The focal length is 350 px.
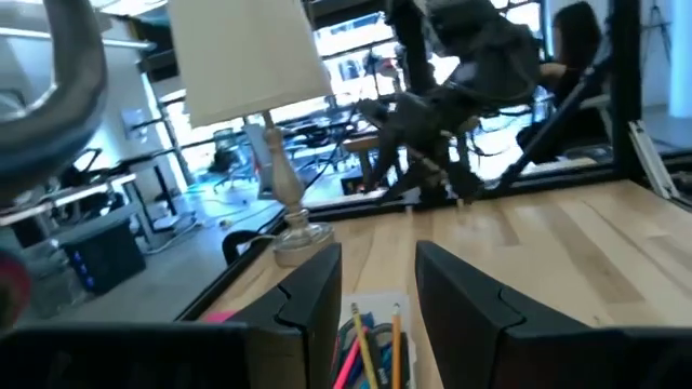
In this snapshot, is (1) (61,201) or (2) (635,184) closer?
(2) (635,184)

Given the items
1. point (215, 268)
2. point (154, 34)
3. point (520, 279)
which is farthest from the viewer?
point (154, 34)

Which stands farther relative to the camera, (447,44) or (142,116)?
(142,116)

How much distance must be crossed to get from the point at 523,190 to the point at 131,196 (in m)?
3.884

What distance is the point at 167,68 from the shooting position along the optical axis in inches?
177.92

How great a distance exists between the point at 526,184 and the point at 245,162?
14.487 ft

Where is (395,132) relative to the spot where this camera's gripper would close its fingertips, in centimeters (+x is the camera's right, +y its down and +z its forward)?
(4.4, -9.6, 29.8)

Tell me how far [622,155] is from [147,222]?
4.004 meters

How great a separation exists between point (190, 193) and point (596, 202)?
4573 millimetres

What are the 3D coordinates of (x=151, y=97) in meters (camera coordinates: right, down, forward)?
(-2.413, -1.237, 4.268)

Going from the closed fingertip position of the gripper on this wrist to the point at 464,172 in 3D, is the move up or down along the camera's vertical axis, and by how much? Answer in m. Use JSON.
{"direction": "up", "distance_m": 0.047}

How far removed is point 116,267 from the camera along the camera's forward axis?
300.3 centimetres

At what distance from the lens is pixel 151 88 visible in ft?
14.163

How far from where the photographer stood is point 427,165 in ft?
1.326

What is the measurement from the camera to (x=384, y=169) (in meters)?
0.435

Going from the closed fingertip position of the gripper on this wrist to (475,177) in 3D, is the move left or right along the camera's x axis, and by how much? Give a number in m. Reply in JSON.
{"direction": "right", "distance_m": 0.127}

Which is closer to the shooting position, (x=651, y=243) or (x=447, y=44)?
(x=447, y=44)

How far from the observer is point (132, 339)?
35 millimetres

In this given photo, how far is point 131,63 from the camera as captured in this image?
4160mm

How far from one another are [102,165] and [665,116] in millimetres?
5513

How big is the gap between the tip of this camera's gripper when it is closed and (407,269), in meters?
0.443

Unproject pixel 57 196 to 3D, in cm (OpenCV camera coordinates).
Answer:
(-255.4, -2.1, 304.5)

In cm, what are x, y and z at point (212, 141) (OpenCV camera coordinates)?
(-180.8, -76.4, 464.6)

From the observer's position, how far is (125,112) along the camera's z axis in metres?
3.973

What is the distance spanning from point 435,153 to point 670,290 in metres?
0.286

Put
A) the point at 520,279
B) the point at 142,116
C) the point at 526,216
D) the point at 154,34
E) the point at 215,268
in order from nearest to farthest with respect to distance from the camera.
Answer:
1. the point at 520,279
2. the point at 526,216
3. the point at 215,268
4. the point at 142,116
5. the point at 154,34

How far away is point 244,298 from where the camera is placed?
56.7cm
